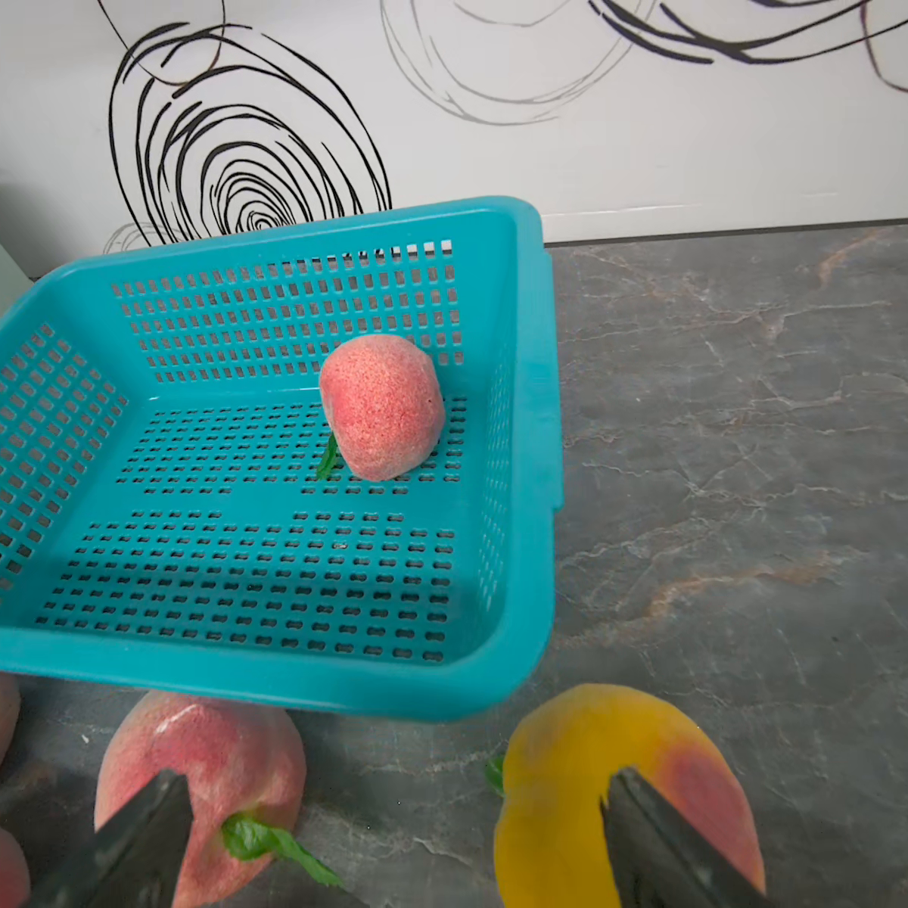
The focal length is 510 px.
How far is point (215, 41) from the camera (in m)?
0.444
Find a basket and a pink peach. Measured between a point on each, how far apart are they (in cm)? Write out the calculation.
Basket: pixel (91, 521), depth: about 35.0 cm
Pink peach: pixel (379, 380), depth: about 26.9 cm
Difference in the image plane: about 21.6 cm
Depth difference = 35.0 - 26.9 = 8.1 cm
Distance = sqrt(difference in the image plane^2 + depth difference^2) = sqrt(21.6^2 + 8.1^2) = 23.1 cm
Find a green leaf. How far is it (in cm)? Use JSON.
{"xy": [253, 840], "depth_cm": 18.2}
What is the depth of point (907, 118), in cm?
35.1
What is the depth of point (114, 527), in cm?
34.5
